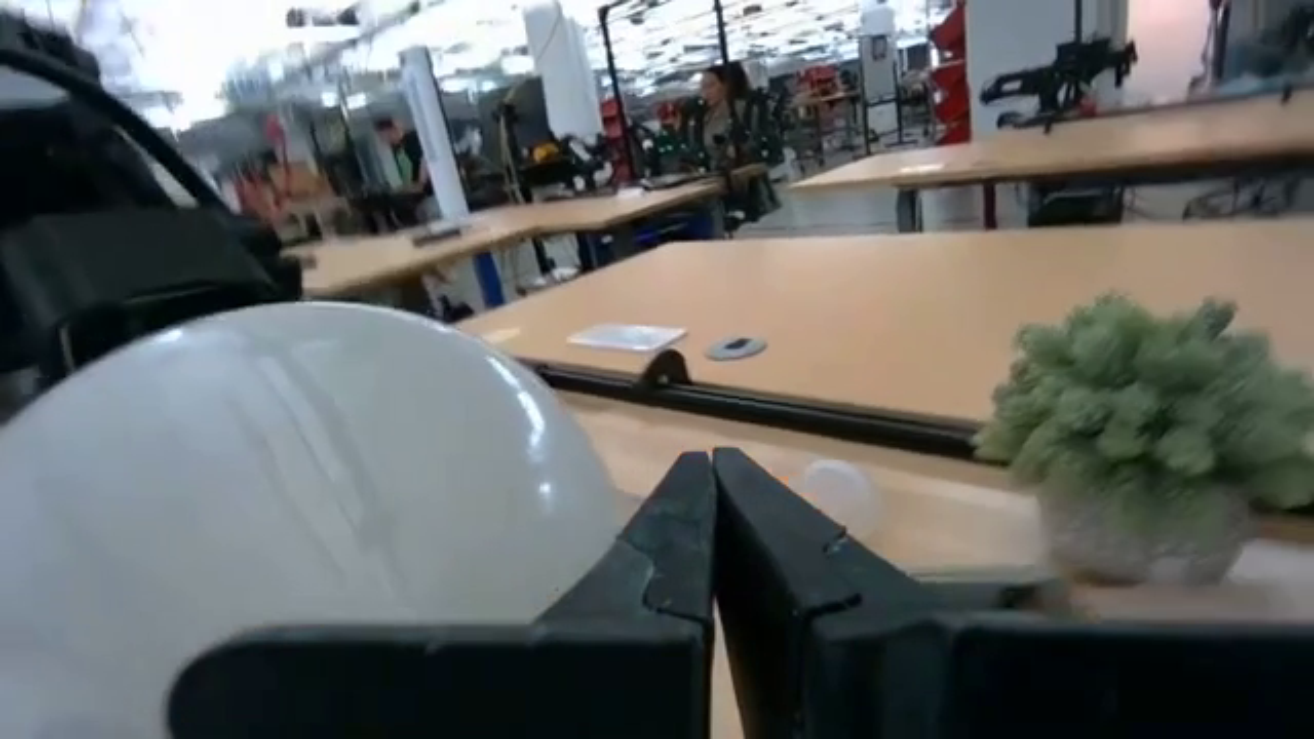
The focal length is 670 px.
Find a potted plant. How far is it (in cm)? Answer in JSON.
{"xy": [1152, 423], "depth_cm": 30.3}
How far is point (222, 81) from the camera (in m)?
4.101
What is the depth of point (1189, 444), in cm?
28.5
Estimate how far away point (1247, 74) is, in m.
2.412
